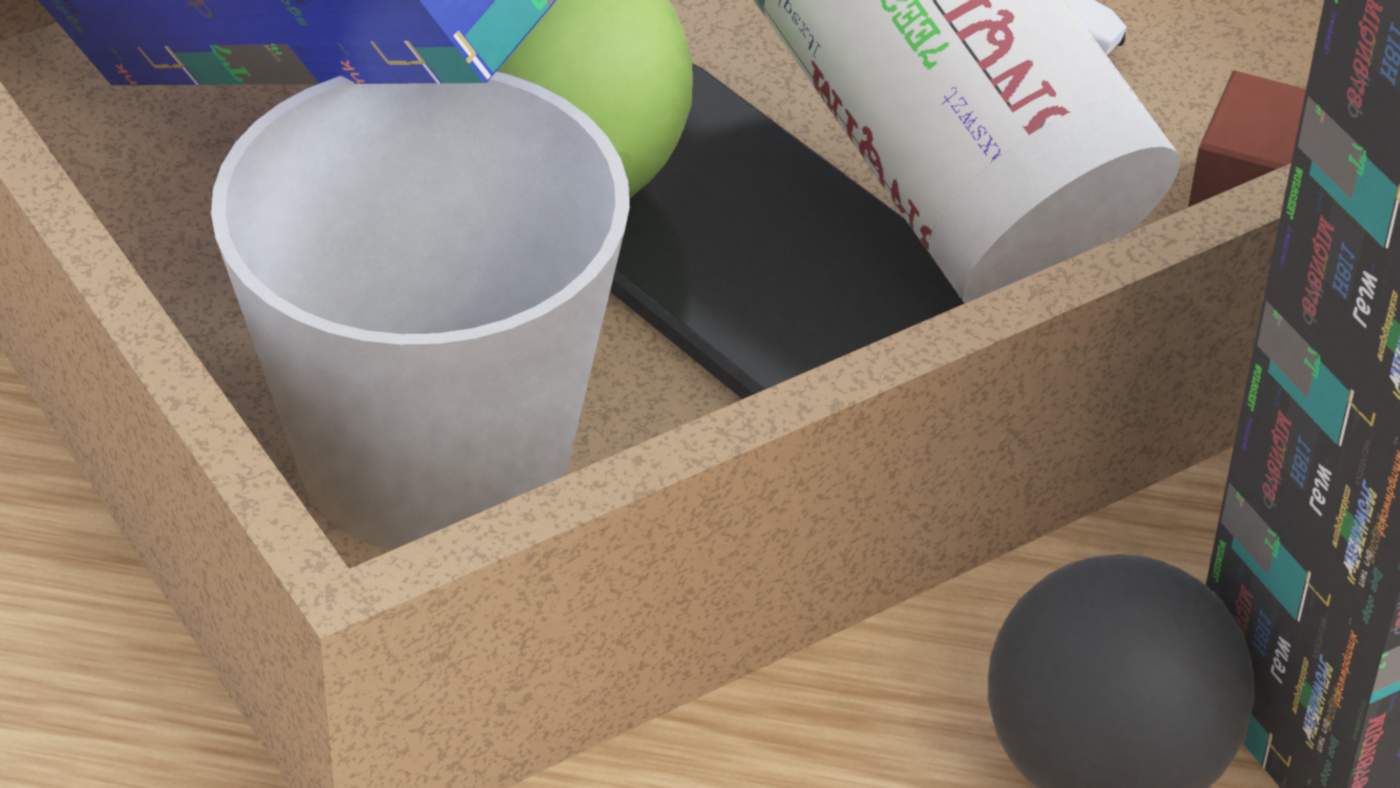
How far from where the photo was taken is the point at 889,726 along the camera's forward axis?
2.381 ft

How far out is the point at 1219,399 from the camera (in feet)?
2.528

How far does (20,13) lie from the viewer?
87.7 cm

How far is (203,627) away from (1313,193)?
265mm

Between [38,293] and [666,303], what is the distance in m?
0.154

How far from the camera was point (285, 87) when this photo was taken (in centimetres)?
86.9

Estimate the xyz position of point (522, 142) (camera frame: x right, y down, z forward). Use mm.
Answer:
(-41, -58, 752)

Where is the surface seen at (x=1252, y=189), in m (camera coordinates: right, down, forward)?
(0.126, -0.046, 0.741)

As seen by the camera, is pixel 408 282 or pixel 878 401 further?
pixel 408 282

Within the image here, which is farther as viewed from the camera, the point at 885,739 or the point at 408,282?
the point at 408,282

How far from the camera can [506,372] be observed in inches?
27.65

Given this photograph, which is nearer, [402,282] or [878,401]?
[878,401]

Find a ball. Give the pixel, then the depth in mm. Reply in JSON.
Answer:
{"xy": [1120, 678], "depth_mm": 671}

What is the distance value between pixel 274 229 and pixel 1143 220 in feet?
0.760

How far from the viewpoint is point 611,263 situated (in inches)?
27.95

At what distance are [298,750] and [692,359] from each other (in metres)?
0.161

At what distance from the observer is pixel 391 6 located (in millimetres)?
703

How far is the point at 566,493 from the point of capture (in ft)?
2.201
